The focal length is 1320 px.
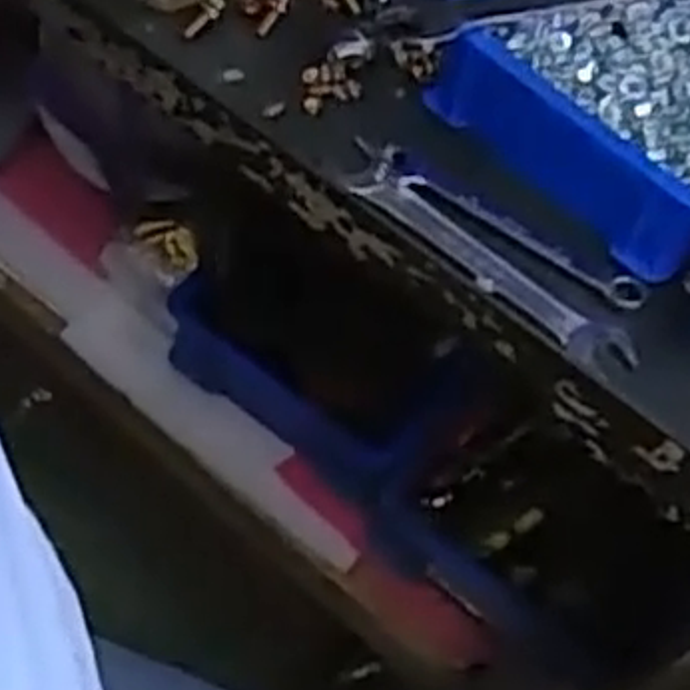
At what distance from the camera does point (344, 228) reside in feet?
1.955

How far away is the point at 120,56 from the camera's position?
619 millimetres

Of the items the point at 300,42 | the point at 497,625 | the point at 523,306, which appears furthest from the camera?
the point at 497,625

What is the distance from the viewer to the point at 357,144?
61.5 cm

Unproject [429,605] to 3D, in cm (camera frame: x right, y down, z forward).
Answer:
(5.5, 17.5, 92.6)

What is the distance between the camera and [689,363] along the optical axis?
567 mm

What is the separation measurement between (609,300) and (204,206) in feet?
1.482

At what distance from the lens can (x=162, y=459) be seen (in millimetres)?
963

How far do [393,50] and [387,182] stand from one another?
0.083 meters

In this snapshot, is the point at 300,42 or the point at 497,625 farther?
the point at 497,625

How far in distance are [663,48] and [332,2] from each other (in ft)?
0.515

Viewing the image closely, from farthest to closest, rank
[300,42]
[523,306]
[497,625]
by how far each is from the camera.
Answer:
[497,625]
[300,42]
[523,306]

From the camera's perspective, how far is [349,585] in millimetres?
938

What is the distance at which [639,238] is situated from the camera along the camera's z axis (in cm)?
57.9

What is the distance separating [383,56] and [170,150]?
0.350m

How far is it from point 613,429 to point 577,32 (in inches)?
6.89

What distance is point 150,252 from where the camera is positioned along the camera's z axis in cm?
95.9

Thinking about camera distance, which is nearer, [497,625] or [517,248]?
[517,248]

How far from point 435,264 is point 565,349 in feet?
0.211

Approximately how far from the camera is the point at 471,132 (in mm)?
624

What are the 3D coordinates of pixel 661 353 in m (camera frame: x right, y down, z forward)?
(0.130, 0.003, 0.573)

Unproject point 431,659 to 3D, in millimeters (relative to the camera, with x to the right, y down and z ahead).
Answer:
(56, 210, 922)

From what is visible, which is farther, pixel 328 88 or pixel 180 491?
pixel 180 491
